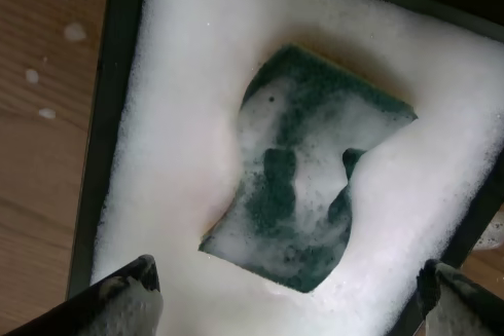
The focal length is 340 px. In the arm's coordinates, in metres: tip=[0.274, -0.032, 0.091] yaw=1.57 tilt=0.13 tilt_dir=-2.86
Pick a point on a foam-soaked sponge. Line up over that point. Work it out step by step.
Foam-soaked sponge: pixel (317, 116)
Spot straight below the gripper: (292, 177)
Offset right in the picture ≈ 0.011 m
Offset up in the picture ≈ 0.031 m
Picture right, in the arm's axes = (cos(yaw), sin(yaw)) = (cos(1.57), sin(1.57)) = (0.001, 1.000)
Picture up, in the arm's axes = (-sin(yaw), cos(yaw)) = (-1.000, 0.001)
Move = offset right × picture right + offset up × picture up = 0.011 × (0.001, 1.000) + 0.031 × (-1.000, 0.001) = (-0.031, 0.011) m
New position = tip + move = (0.274, -0.032) + (-0.031, 0.011) = (0.243, -0.021) m
Length of the move = √((-0.031)² + 0.011²) = 0.033 m
Lined up before moving (within 0.02 m)? 0.033 ≥ 0.02, so no
